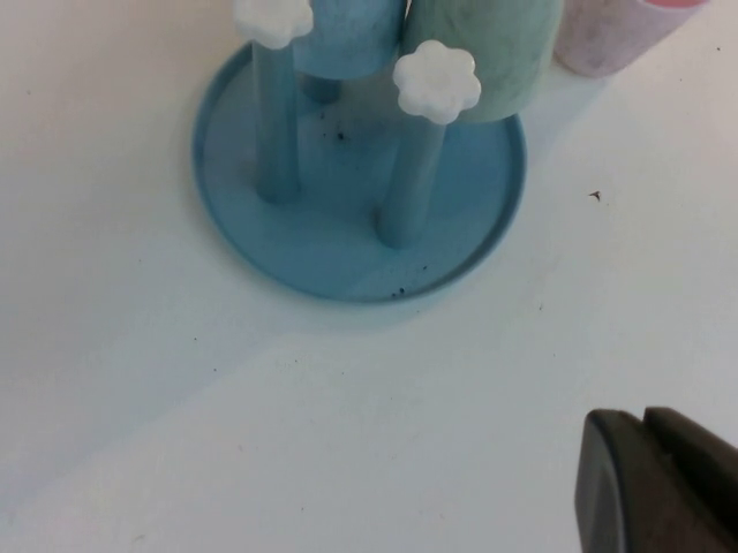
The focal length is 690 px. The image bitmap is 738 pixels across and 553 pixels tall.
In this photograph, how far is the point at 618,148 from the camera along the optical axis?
41.3 centimetres

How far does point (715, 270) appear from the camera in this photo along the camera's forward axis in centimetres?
39.1

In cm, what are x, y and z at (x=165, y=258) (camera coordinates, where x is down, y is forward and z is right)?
(-1.1, 37.5, -11.1)

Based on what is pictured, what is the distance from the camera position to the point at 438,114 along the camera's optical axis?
0.252 metres

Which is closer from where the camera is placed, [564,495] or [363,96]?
[564,495]

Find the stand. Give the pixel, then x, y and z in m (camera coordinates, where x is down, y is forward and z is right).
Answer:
[346,248], at (-0.017, 0.380, -0.013)

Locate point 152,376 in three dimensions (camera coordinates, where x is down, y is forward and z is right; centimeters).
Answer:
(5.0, 35.4, -11.1)

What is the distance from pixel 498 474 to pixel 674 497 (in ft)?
0.893

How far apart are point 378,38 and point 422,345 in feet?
0.514

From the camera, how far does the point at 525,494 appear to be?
34.4 centimetres

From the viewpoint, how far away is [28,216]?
1.244ft

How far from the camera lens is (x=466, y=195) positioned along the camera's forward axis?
394 mm

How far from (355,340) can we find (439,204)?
92mm

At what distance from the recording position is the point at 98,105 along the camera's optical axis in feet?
1.326

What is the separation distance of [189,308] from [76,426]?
0.079 m

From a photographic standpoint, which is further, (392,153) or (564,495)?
(392,153)

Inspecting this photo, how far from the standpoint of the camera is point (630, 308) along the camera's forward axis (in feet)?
1.248
